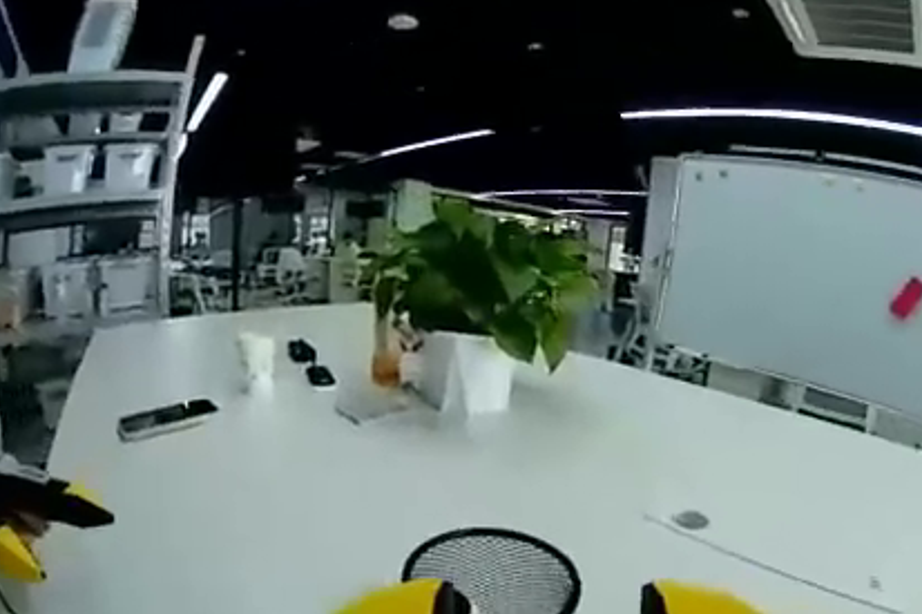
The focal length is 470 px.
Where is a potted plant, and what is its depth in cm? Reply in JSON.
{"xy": [492, 286], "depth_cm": 62.9}
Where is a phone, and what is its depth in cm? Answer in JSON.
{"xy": [186, 414], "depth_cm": 56.3}
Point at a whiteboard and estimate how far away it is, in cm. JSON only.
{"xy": [795, 253], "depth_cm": 106.9}
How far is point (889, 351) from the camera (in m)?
0.919
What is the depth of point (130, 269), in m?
1.605
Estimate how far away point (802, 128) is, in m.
3.350
